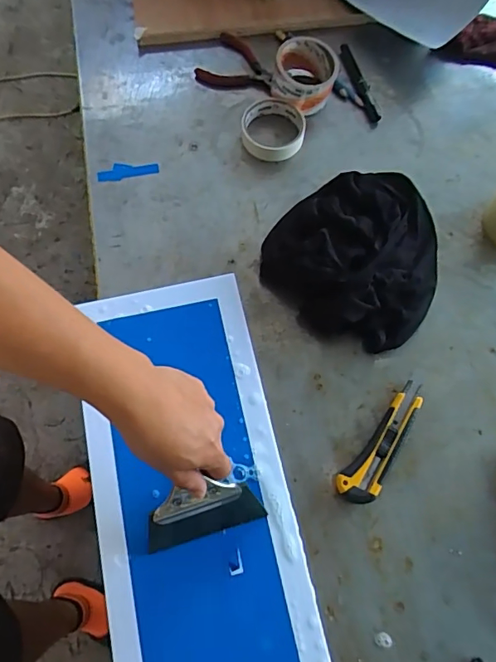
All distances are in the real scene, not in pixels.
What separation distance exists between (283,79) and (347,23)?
0.578ft

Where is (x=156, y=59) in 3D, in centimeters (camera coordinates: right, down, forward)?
(-13.7, -40.7, 72.7)

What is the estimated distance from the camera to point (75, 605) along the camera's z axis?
1.034 metres

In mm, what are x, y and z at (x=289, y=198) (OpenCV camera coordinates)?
(55, -173, 635)

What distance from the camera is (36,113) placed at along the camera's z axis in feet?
5.292

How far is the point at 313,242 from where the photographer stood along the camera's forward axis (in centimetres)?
56.8

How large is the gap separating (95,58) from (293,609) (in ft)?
2.550

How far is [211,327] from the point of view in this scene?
577 millimetres

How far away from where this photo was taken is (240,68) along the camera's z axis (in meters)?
0.714

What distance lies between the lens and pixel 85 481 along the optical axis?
1159 mm

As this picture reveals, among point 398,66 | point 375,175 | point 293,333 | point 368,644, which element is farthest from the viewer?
point 398,66

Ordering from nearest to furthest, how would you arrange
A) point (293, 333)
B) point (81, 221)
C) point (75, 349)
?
1. point (75, 349)
2. point (293, 333)
3. point (81, 221)

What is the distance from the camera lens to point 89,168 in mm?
658

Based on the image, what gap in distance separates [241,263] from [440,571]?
0.404m

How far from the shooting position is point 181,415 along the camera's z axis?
0.399 meters

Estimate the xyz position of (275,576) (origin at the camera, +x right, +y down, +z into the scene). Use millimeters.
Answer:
(28, 245, 484)

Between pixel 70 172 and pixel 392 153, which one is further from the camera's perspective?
pixel 70 172

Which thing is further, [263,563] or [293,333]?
[293,333]

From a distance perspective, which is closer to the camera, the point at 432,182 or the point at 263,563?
the point at 263,563

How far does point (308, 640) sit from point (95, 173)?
0.601 meters

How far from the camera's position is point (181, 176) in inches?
25.70

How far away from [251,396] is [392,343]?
0.175 m

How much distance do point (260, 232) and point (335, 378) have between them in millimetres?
209
